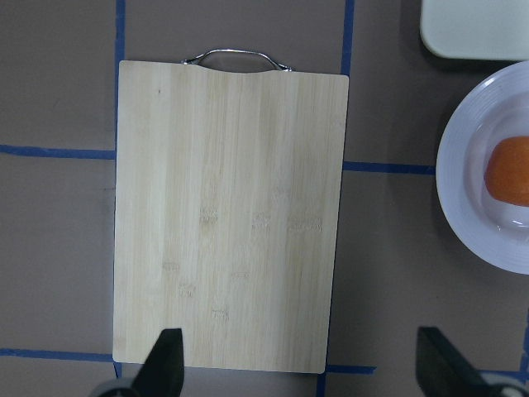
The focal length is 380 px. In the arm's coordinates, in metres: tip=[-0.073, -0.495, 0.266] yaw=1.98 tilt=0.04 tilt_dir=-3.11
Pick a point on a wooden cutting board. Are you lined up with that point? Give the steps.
Wooden cutting board: at (231, 215)
Where the gripper would land: (276, 235)
Offset right in the picture ~ -0.048 m
Offset up in the picture ~ 0.023 m
Picture right, in the arm's axes = (cos(yaw), sin(yaw)) = (cos(1.98), sin(1.98)) = (-0.398, 0.917)
Picture up, in the arm's axes = (-sin(yaw), cos(yaw)) = (-0.917, -0.398)
Move = offset right * picture right + offset up * picture up = -0.048 * (-0.398, 0.917) + 0.023 * (-0.917, -0.398) = (-0.002, -0.053) m
New position = tip + move = (-0.073, -0.495) + (-0.002, -0.053) = (-0.075, -0.548) m
Distance to move = sqrt((-0.002)**2 + (-0.053)**2) = 0.053 m
Lined up (within 0.02 m)? 0.053 >= 0.02, so no
